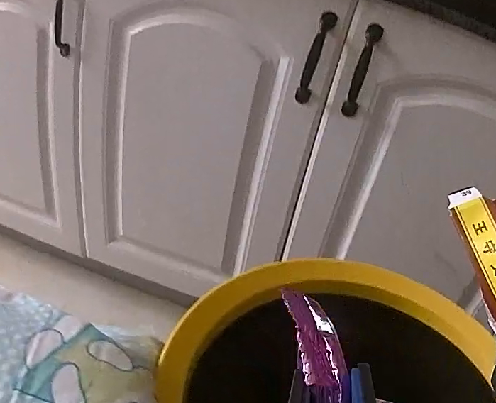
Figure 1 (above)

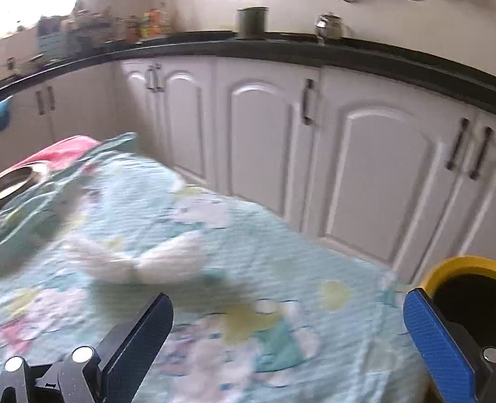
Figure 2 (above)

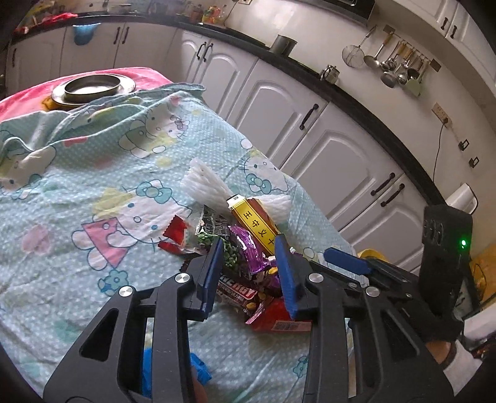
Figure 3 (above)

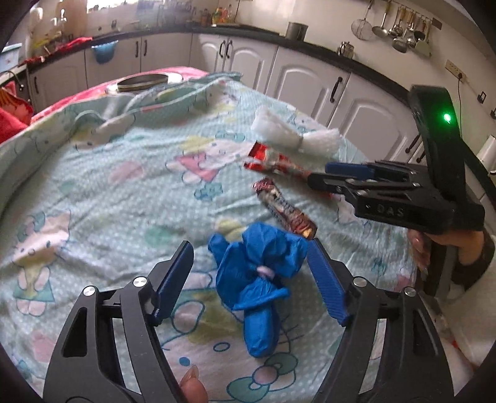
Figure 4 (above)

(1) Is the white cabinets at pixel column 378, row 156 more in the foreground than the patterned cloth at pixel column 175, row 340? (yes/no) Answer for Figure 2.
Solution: No
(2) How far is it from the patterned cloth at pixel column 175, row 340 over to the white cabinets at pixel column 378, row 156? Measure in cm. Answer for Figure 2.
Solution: Taking depth into account, the patterned cloth at pixel column 175, row 340 and the white cabinets at pixel column 378, row 156 are 63.1 centimetres apart.
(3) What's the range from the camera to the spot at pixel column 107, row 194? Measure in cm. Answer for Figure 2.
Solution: The camera's distance to the spot at pixel column 107, row 194 comes out to 36.7 centimetres.
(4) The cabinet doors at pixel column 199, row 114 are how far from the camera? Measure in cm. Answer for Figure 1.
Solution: The depth at the cabinet doors at pixel column 199, row 114 is 62.8 centimetres.
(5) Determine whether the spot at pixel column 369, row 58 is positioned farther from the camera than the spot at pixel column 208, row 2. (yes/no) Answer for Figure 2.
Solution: No
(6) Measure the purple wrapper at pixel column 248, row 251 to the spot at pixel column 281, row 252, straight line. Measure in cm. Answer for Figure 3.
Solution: A straight line from the purple wrapper at pixel column 248, row 251 to the spot at pixel column 281, row 252 would be 4.5 centimetres long.
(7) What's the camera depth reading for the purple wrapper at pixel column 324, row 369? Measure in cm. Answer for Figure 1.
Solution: The z-distance from the camera to the purple wrapper at pixel column 324, row 369 is 11.4 centimetres.
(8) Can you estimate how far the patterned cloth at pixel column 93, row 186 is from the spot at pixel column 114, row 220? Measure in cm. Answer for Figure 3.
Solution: The patterned cloth at pixel column 93, row 186 lies at a distance from the spot at pixel column 114, row 220 of about 5.2 centimetres.
